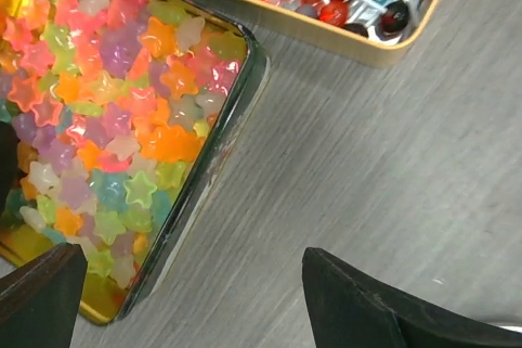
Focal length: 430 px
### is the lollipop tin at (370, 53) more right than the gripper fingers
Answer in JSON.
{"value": true}

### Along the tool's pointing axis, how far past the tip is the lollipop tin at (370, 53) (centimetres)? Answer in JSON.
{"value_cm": 8.9}

